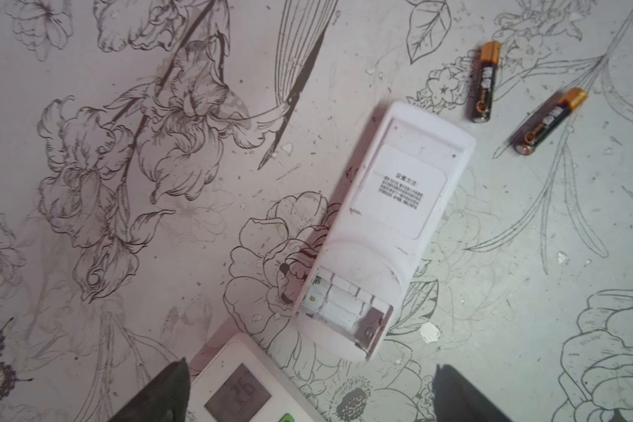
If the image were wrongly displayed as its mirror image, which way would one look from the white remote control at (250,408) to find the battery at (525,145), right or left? Left
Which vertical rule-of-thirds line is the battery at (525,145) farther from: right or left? Left
